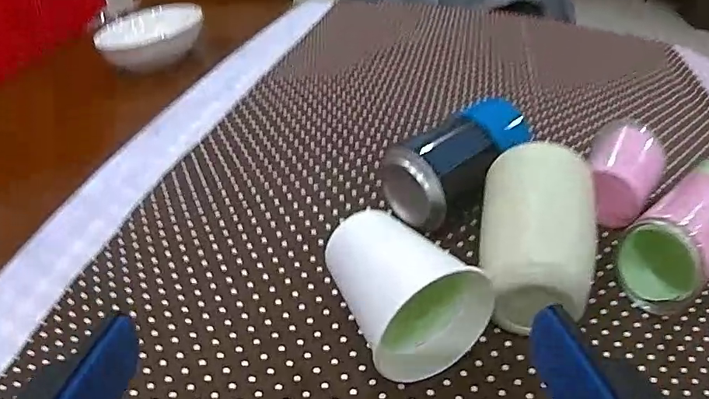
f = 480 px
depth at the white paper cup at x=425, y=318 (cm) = 25.1
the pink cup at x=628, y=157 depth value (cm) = 30.9
